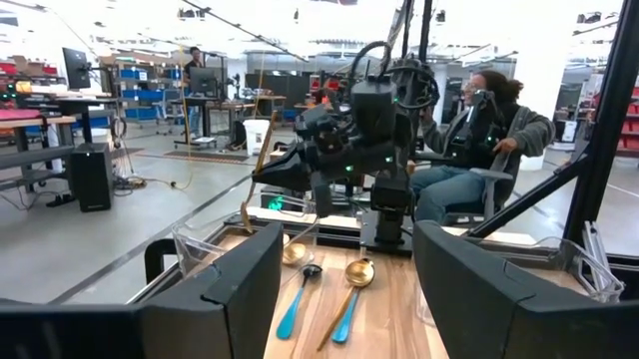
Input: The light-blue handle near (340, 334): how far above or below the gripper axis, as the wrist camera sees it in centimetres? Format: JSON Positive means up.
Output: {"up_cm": -29.5}
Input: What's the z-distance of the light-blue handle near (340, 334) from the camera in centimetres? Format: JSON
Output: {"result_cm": 44.5}
